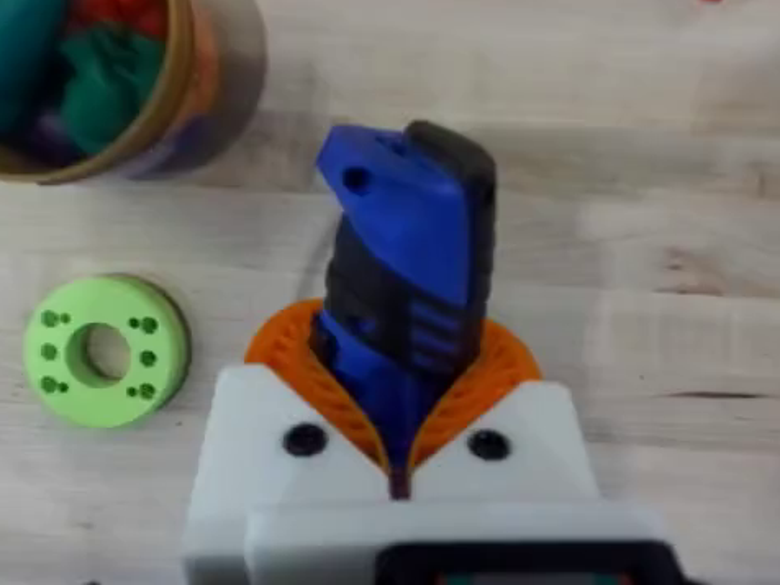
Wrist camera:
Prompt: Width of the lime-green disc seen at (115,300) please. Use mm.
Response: 91 millimetres

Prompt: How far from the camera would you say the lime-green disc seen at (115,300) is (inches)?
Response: 13 inches

